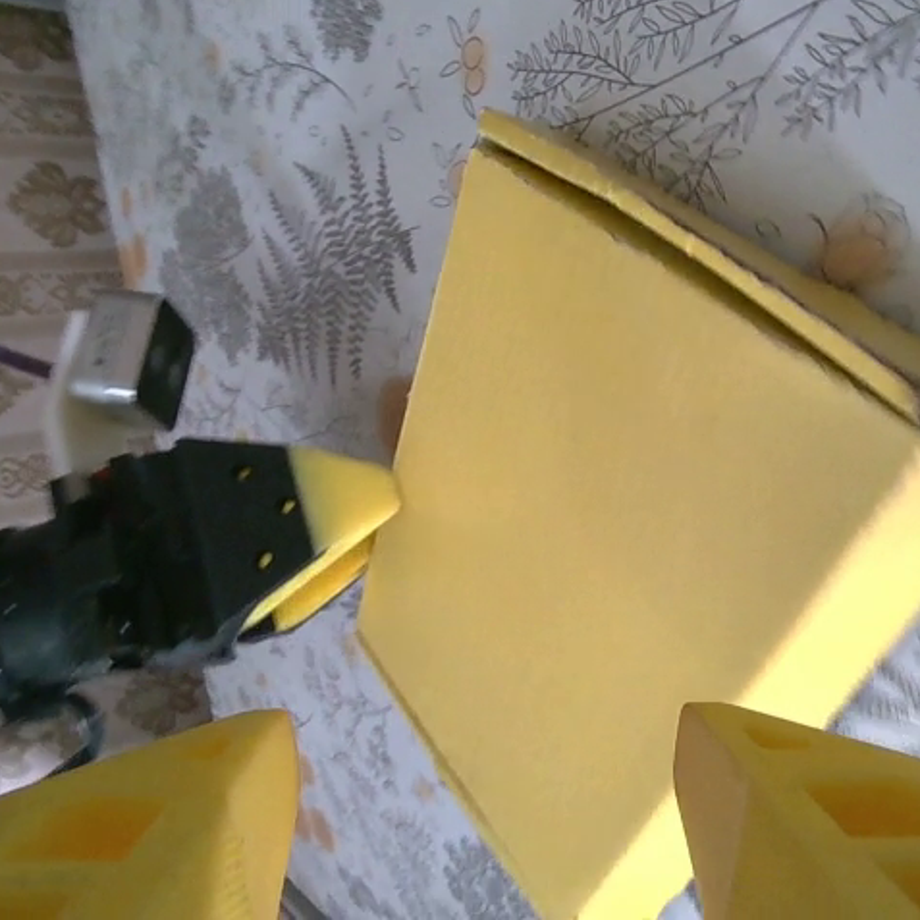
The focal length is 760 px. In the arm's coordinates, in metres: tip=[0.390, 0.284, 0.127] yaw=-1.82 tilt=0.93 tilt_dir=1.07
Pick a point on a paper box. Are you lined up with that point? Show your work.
Paper box: pixel (693, 481)
Where the gripper would land if lowered straight down: (816, 580)
Offset right in the image ≈ -0.029 m
Offset up in the image ≈ 0.013 m
Image right, in the arm's axes = (cos(yaw), sin(yaw)) = (cos(-1.82), sin(-1.82)) = (-0.247, -0.969)
Image up, in the arm's axes = (-sin(yaw), cos(yaw)) = (0.969, -0.247)
Move = offset right · image right + offset up · image up = -0.029 · (-0.247, -0.969) + 0.013 · (0.969, -0.247) = (0.020, 0.025) m
Target = tip + move = (0.390, 0.284) + (0.020, 0.025) = (0.410, 0.309) m
Distance to move = √(0.020² + 0.025²) = 0.032 m
Lined up (within 0.02 m)? 0.032 ≥ 0.02, so no
